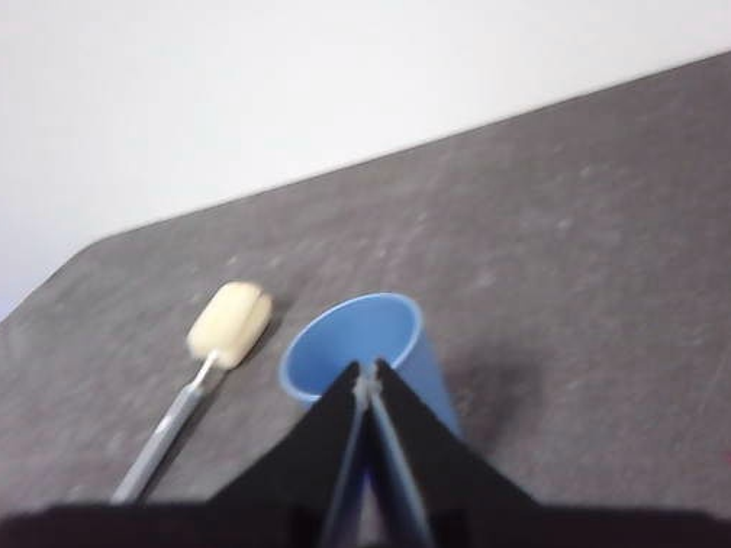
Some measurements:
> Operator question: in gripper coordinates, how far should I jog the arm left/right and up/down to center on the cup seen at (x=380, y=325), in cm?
Right: 0.8 centimetres; down: 9.9 centimetres.
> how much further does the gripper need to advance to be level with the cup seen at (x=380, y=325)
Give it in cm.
21.2 centimetres.
